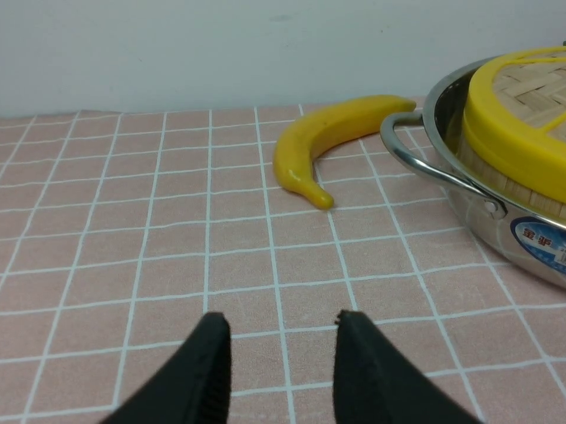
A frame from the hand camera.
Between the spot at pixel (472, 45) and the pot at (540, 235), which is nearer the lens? the pot at (540, 235)
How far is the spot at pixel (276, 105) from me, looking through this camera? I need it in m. approx. 0.508 meters
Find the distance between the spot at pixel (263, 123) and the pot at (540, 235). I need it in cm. approx. 26.1 centimeters
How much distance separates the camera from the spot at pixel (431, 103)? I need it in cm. approx. 33.6 centimeters
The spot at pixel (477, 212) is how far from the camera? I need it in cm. approx. 30.2 centimeters
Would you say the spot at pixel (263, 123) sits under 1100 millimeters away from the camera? yes
